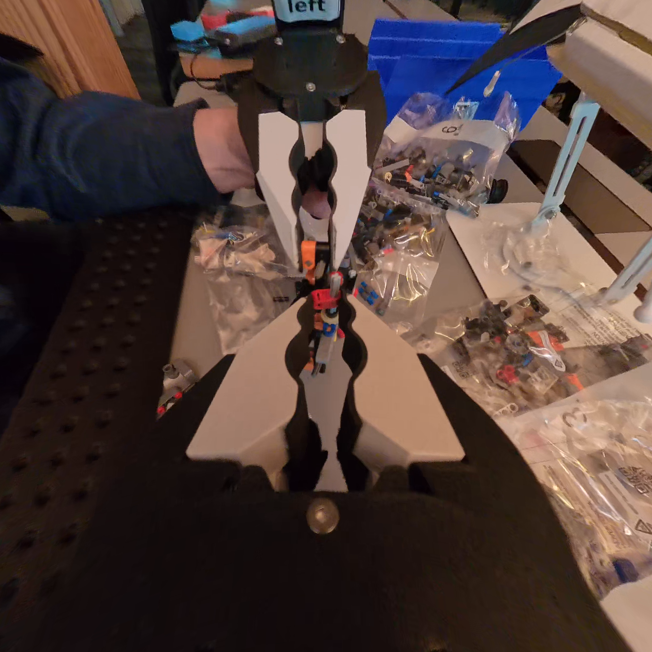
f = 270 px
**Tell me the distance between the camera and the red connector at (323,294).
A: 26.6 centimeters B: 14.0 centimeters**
B

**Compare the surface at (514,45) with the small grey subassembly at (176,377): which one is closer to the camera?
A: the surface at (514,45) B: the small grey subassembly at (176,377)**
B

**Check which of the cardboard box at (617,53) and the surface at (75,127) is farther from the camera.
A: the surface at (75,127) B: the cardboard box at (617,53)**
A

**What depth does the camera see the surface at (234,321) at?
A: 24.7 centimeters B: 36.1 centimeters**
A

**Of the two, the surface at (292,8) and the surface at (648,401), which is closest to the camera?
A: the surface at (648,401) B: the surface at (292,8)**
B

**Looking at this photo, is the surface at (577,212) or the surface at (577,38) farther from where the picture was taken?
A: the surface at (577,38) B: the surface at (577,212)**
B

